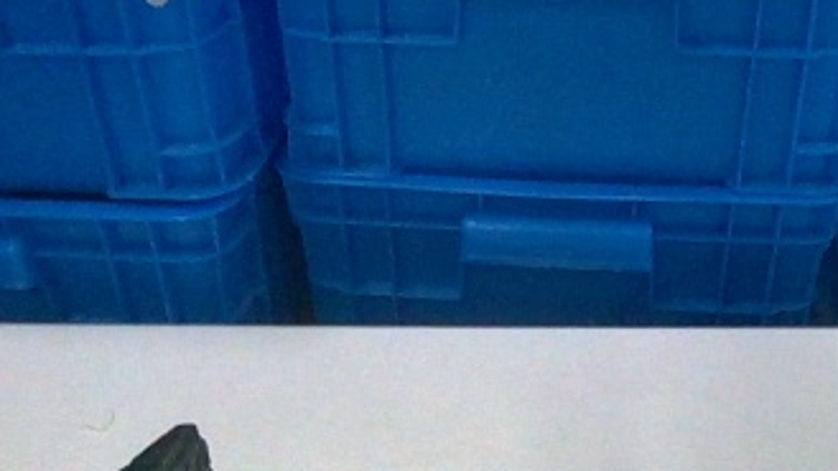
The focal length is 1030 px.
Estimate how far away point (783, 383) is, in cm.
49.1
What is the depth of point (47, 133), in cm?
50.4
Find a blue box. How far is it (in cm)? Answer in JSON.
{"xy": [632, 29], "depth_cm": 49.9}
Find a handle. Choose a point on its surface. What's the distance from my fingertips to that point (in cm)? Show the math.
Where the fingertips would meet: pixel (638, 441), depth: about 10.0 cm
Handle: pixel (490, 238), depth: about 54.7 cm
Ahead = object depth - fingertip depth = 54.7 - 10.0 = 44.7 cm
Right of the fingertips: about -4.0 cm
Down from the fingertips: about -0.7 cm
Straight-line distance = sqrt(ahead^2 + right^2 + down^2) = sqrt(44.7^2 + (-4.0)^2 + (-0.7)^2) = 44.9 cm
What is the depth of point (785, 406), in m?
0.477
